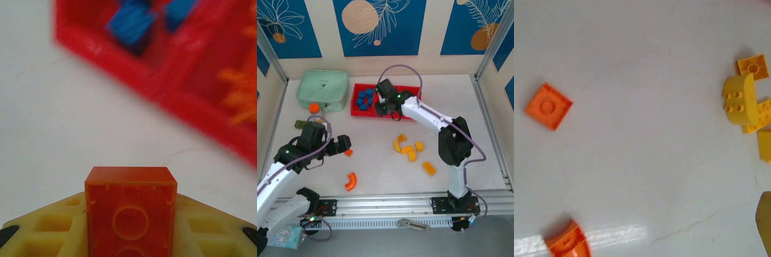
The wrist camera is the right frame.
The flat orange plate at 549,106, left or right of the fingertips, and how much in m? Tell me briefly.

Just about 0.059 m left.

